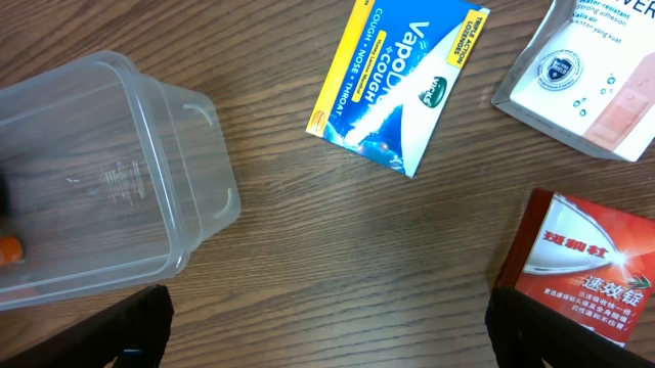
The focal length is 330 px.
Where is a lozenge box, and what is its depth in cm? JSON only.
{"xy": [410, 37], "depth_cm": 20.7}
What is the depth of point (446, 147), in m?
0.239
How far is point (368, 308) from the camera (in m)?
0.269
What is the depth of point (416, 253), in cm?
25.4
